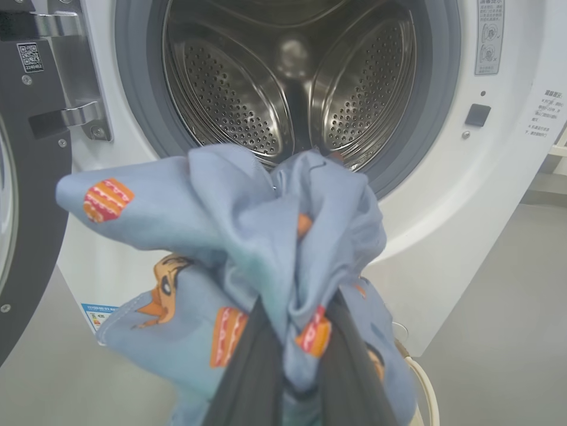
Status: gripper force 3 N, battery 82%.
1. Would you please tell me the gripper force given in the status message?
3 N
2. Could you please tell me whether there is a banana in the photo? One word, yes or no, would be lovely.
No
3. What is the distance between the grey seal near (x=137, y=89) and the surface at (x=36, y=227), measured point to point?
6.2 inches
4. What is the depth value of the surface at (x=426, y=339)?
19.4 inches
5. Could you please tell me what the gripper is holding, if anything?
The gripper is holding a piece of light blue fabric with a colourful printed pattern.
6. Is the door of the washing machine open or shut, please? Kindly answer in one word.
Open
